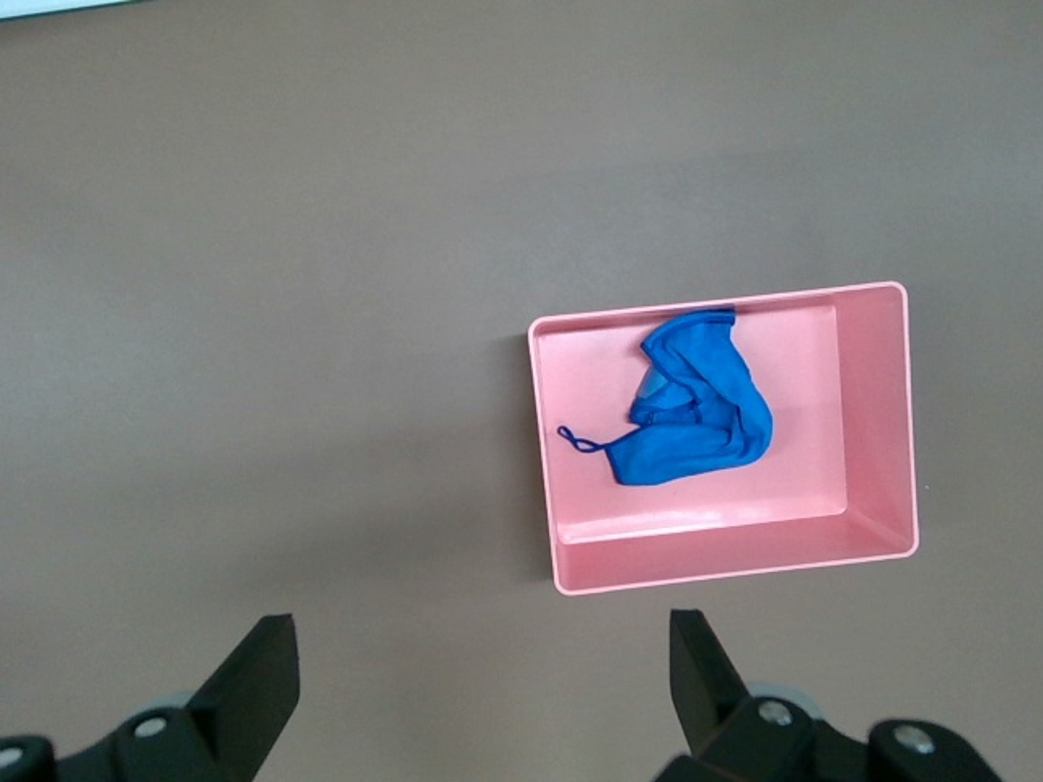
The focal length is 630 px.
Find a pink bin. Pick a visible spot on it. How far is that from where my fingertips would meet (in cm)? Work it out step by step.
Where the fingertips would meet: pixel (484, 623), depth ~ 16.4 cm
Pink bin: pixel (827, 497), depth ~ 64.6 cm
Ahead = object depth - fingertip depth = 64.6 - 16.4 = 48.2 cm
Right of the fingertips ~ 32.1 cm
Down from the fingertips ~ 4.8 cm
Straight-line distance = sqrt(ahead**2 + right**2 + down**2) = sqrt(48.2**2 + 32.1**2 + 4.8**2) = 58.1 cm
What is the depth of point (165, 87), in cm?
59.6
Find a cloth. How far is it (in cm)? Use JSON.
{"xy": [701, 414], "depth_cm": 61.0}
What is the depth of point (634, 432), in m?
0.622
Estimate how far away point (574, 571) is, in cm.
58.9
